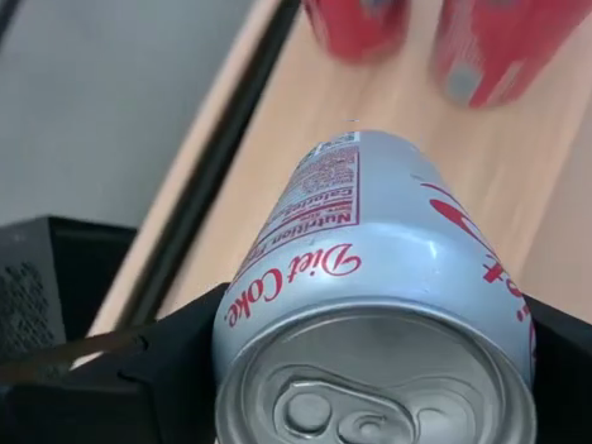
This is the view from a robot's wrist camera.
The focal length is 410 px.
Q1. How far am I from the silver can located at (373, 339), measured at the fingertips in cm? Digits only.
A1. 4.6

